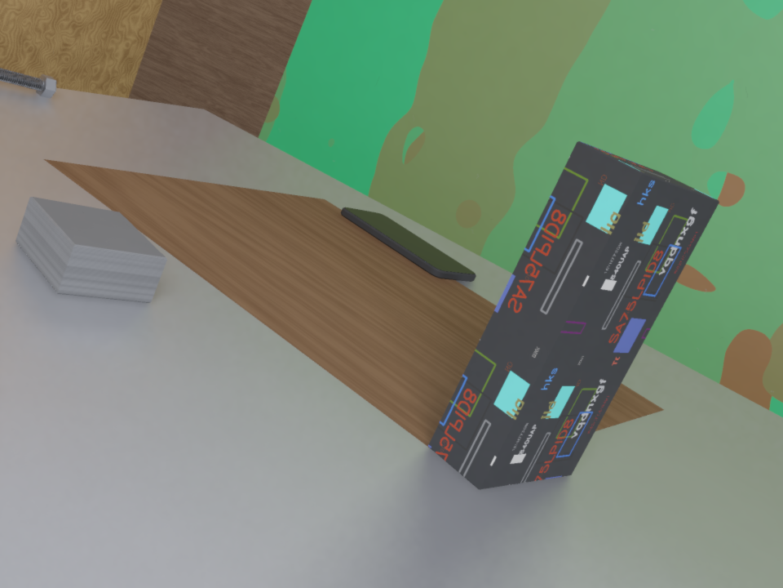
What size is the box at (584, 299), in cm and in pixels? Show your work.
Physical size ≈ 18.7 cm
Opposite edges: (493, 486), (649, 168)
Size in pixels = √((649 - 493)² + (486 - 168)²) = 354 px
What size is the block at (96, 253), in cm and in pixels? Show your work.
Physical size ≈ 8.8 cm
Opposite edges: (15, 239), (164, 266)
Size in pixels = √((164 - 15)² + (266 - 239)²) = 151 px
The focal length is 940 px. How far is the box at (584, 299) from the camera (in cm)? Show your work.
Distance from the camera = focal length × physical size / size in pixels = 940 × 18.7 / 354 = 49.7 cm
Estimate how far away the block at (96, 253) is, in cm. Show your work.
Distance from the camera = focal length × physical size / size in pixels = 940 × 8.8 / 151 = 54.8 cm
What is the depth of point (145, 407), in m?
0.435
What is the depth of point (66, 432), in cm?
38.8
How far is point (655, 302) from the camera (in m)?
0.535
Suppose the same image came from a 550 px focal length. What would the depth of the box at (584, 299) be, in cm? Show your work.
Distance from the camera = focal length × physical size / size in pixels = 550 × 18.7 / 354 = 29.1 cm
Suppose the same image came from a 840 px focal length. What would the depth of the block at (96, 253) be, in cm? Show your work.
Distance from the camera = focal length × physical size / size in pixels = 840 × 8.8 / 151 = 49.0 cm
